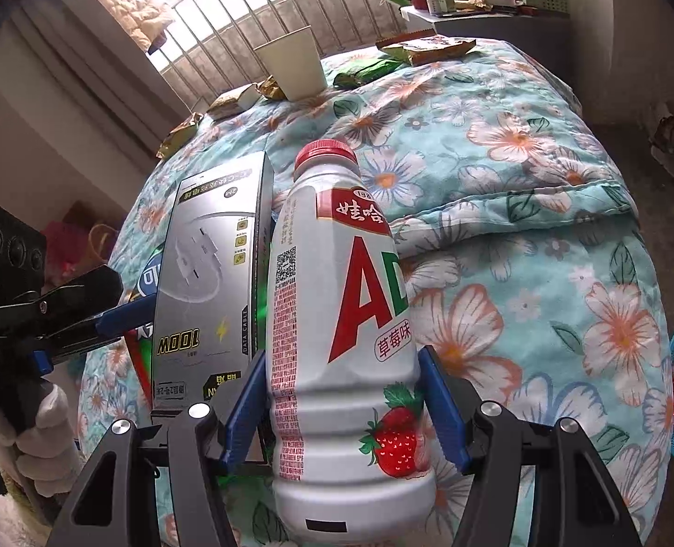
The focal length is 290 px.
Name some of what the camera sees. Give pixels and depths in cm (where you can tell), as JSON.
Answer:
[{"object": "grey cable box", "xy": [206, 265]}, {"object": "white AD drink bottle", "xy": [346, 349], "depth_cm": 8.8}, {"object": "floral quilt", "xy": [533, 302], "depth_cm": 12.4}]

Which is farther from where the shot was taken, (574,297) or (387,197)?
(387,197)

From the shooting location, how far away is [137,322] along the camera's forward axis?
163mm

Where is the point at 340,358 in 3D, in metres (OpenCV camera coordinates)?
(0.001, 0.026, 0.087)

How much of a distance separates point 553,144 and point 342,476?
0.757ft

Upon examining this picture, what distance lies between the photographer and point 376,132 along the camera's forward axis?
215 mm

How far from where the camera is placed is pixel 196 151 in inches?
13.25

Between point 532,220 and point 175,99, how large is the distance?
4.379 feet

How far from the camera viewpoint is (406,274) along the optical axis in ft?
0.53

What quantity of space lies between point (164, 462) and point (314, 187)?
117 millimetres

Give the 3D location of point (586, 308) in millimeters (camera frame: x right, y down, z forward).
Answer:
(131, 17, 108)

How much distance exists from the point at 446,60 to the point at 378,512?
36.8 centimetres

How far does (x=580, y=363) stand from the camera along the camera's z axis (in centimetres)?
9.9

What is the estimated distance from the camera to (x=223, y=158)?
0.933ft

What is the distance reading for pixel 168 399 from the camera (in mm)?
117

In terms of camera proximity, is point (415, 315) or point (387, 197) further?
point (387, 197)

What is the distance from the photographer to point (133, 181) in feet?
3.63

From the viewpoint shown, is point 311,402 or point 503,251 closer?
point 311,402
